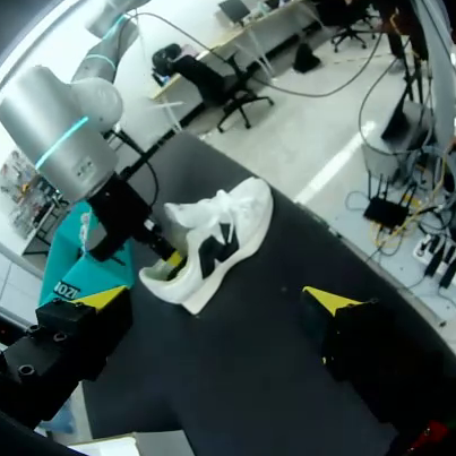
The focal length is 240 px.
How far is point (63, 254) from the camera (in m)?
0.755
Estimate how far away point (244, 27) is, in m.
2.506
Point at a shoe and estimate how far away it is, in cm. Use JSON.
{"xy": [230, 222], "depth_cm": 39.1}
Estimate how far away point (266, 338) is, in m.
0.305
